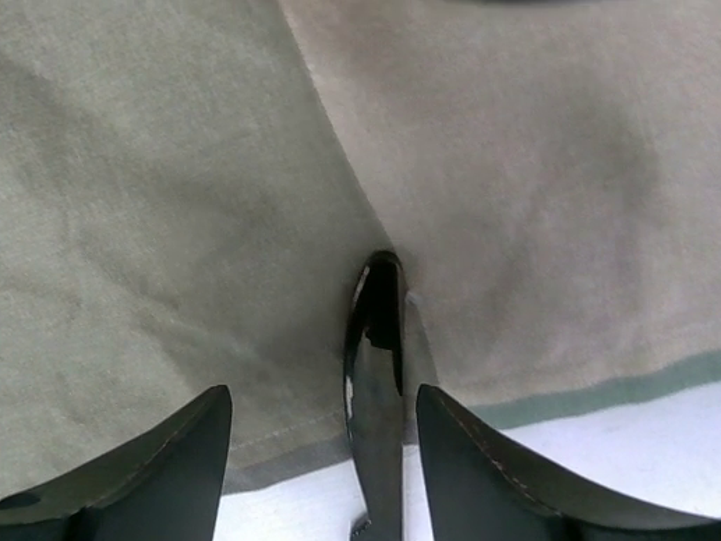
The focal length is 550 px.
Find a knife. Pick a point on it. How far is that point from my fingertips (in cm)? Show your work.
Where the fingertips would meet: at (321, 400), depth ≈ 14.9 cm
Knife: at (373, 349), depth ≈ 14.9 cm
Forward = object depth - fingertip depth = 14.9 - 14.9 = 0.0 cm
Right of the fingertips ≈ 1.4 cm
Down from the fingertips ≈ -1.4 cm
Distance = √(forward² + right² + down²) = √(0.0² + 1.4² + (-1.4)²) = 2.0 cm
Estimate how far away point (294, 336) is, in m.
0.151
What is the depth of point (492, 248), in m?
0.135
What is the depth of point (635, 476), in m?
0.172
